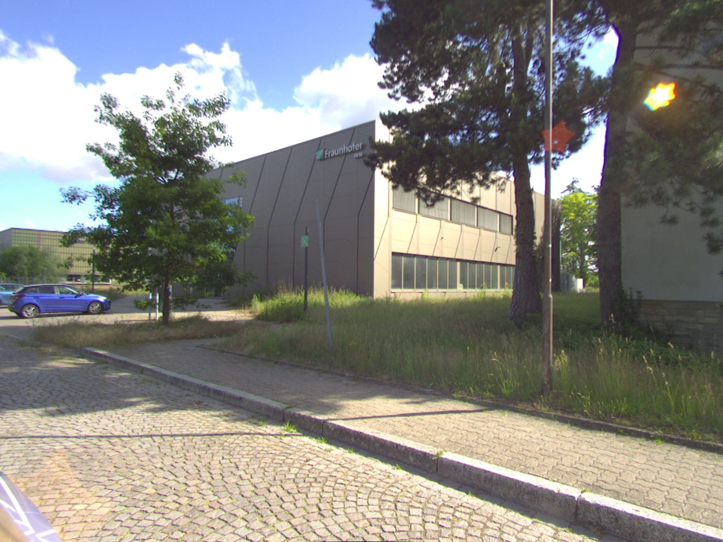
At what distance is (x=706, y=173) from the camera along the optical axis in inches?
267

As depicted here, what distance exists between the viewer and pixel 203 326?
1359cm

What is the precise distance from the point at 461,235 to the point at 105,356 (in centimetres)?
2509

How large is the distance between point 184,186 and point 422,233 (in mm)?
16629

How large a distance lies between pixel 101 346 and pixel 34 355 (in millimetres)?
1269

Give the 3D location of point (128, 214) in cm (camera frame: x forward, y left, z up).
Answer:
(1190, 612, 145)

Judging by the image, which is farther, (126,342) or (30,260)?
(30,260)

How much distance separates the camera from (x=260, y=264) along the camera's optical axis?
1214 inches

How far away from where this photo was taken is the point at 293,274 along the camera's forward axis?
93.6ft

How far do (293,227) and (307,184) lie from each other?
9.19ft

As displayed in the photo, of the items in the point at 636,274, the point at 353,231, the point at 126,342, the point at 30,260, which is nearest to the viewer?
the point at 126,342

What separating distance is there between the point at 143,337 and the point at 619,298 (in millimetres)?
12895

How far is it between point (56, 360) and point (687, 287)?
18.0 m

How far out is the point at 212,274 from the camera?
46.6 feet

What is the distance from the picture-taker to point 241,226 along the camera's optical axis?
14414 mm

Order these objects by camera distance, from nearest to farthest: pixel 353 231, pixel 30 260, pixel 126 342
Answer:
1. pixel 126 342
2. pixel 353 231
3. pixel 30 260

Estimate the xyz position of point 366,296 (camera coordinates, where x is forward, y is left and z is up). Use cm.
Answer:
(2421, -26, -136)

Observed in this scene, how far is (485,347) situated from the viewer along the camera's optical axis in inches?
338

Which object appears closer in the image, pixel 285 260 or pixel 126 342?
pixel 126 342

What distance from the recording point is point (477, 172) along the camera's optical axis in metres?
10.0

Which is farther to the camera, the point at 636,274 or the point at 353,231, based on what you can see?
the point at 353,231

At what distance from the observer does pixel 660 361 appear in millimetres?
7447

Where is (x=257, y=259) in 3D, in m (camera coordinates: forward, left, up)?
(31.11, 7.13, 0.78)
